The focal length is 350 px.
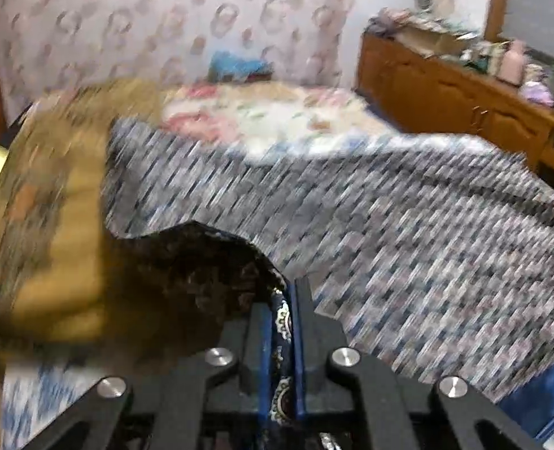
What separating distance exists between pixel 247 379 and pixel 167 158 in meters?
0.229

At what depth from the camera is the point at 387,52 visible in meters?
1.935

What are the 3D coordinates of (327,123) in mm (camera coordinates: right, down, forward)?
(190, -375, 1248)

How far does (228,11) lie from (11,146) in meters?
1.921

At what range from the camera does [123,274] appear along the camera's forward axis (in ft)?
0.660

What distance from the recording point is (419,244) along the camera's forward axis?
294 millimetres

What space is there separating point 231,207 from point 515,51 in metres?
1.867

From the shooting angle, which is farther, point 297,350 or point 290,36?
point 290,36

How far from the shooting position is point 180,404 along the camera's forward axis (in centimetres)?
6.4

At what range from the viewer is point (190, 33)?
179.2 cm

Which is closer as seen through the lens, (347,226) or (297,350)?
(297,350)

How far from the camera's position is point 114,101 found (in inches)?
12.41

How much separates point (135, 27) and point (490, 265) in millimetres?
2075

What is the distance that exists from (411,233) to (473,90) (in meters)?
1.518

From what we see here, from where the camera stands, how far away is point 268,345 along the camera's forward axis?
8.8 centimetres

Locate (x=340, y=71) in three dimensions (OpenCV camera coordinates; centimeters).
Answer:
(44.8, -107.3, 224.3)

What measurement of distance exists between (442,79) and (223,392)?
1910mm

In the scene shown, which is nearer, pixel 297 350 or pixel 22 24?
pixel 297 350

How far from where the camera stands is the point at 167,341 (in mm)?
200

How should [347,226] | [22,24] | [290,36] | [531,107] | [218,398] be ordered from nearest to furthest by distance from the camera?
1. [218,398]
2. [347,226]
3. [531,107]
4. [22,24]
5. [290,36]

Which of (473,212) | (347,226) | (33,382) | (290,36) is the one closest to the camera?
(33,382)

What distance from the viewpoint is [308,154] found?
15.74 inches

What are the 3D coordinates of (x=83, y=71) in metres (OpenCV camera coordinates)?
(-1.165, -0.891, 1.689)
